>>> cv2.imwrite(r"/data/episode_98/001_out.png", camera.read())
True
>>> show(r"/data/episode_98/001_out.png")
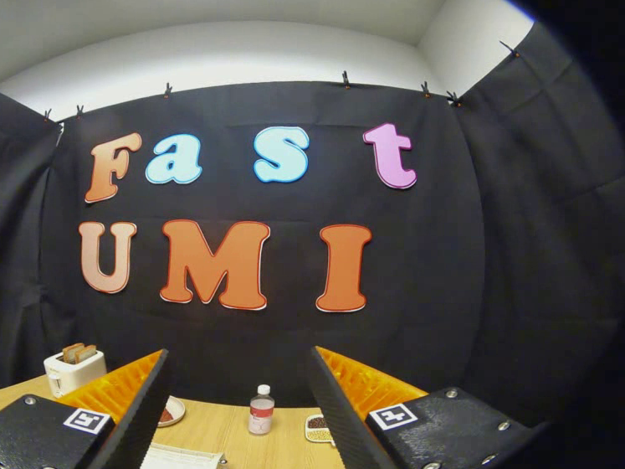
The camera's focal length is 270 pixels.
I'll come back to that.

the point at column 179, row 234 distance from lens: 75.4 centimeters
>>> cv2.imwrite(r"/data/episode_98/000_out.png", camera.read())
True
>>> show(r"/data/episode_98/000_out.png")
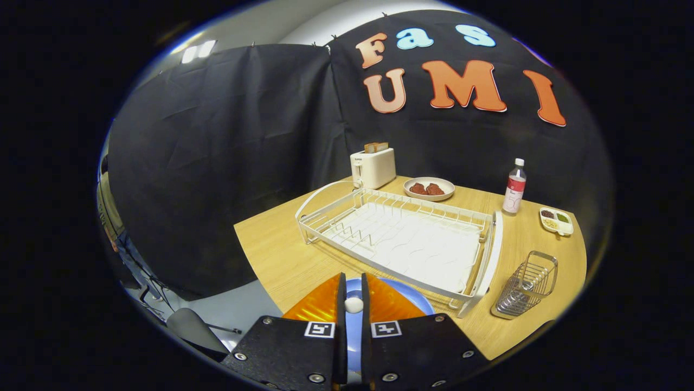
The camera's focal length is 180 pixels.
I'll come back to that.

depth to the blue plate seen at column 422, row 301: 20.4 centimeters
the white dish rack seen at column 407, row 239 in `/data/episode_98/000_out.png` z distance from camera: 37.4 centimeters
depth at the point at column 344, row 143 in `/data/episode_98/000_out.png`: 105.3 centimeters
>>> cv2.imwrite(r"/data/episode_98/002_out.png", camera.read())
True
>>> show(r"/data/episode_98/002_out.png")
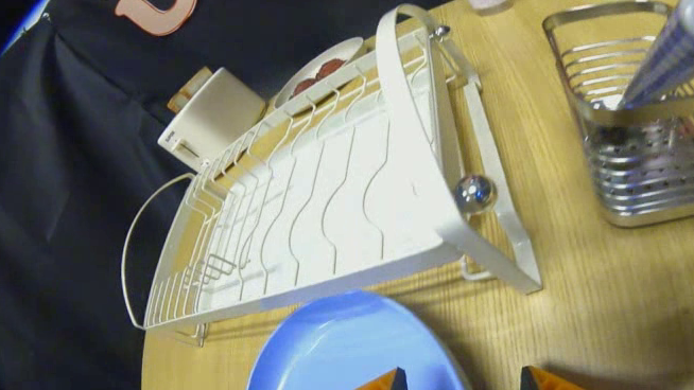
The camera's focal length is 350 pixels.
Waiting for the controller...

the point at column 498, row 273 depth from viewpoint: 13.1 centimeters
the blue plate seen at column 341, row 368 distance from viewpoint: 20.1 centimeters
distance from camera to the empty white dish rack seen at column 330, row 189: 33.6 centimeters
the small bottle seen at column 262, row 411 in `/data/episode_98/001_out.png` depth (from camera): 48.0 centimeters
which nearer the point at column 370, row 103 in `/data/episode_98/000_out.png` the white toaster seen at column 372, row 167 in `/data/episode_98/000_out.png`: The white toaster seen at column 372, row 167 in `/data/episode_98/000_out.png`
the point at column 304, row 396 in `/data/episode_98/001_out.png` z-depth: 69.4 centimeters
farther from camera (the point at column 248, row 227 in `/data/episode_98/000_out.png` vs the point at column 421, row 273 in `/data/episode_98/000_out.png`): The point at column 248, row 227 in `/data/episode_98/000_out.png`
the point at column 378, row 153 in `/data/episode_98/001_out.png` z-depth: 85.9 centimeters
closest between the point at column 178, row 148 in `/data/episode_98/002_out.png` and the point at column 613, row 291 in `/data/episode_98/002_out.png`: The point at column 613, row 291 in `/data/episode_98/002_out.png`
